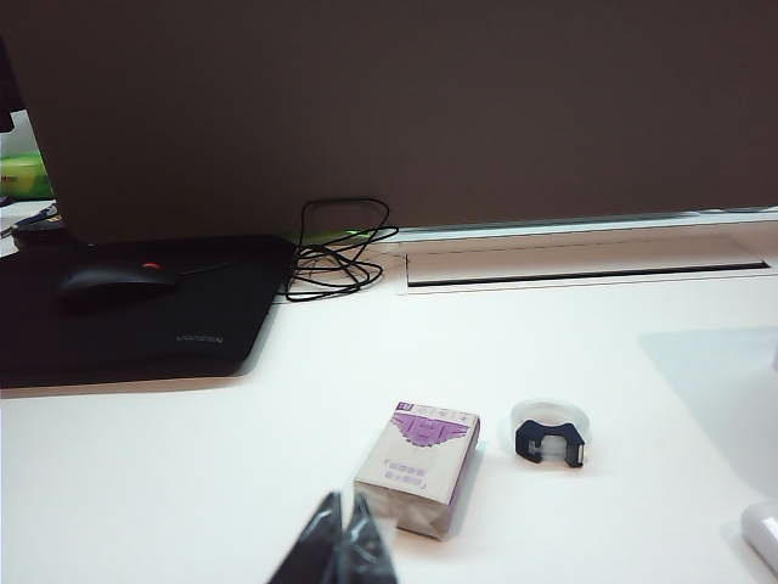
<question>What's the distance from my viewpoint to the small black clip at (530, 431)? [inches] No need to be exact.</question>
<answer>Estimated at 13 inches.</answer>
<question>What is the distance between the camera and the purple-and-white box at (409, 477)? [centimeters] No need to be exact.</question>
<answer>Roughly 29 centimeters.</answer>
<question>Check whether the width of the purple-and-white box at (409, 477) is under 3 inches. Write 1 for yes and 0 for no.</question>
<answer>1</answer>
